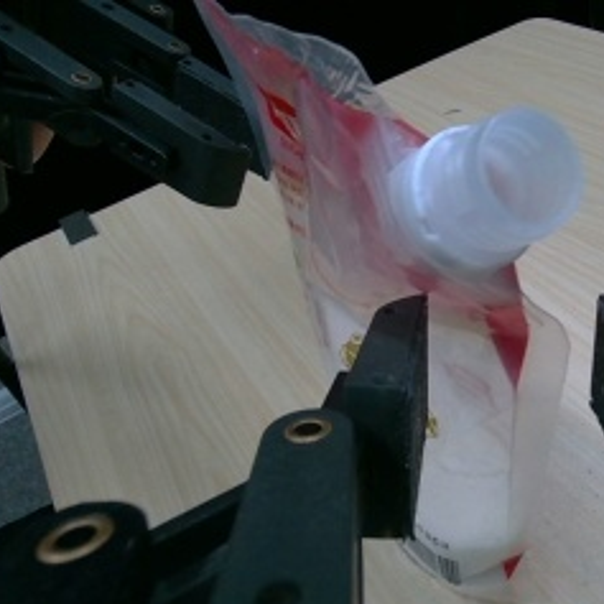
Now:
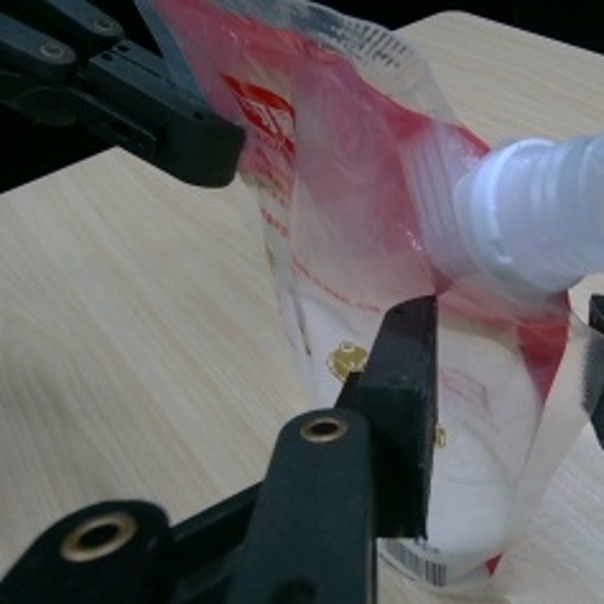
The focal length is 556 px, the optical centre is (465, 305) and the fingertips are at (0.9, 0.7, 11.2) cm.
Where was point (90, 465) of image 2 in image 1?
[202, 452]
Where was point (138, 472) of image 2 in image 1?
[244, 456]
